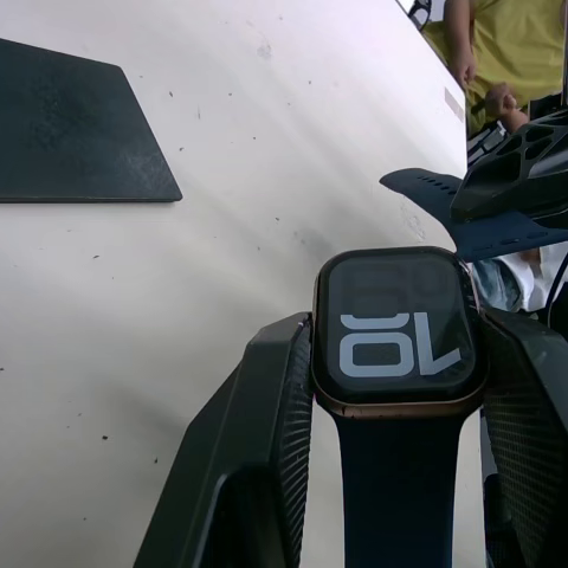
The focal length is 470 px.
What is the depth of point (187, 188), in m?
0.171
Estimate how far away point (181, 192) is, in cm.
16.8
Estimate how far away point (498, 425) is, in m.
0.085
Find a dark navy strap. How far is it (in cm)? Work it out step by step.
Pixel: (398, 462)
Endpoints: (343, 492), (453, 492)
Apparent size = 453 - 343 = 110 px
Physical size ~ 2.2 cm
Depth = focal length * physical size / apparent size = 470 * 2.2 / 110 = 9.4 cm
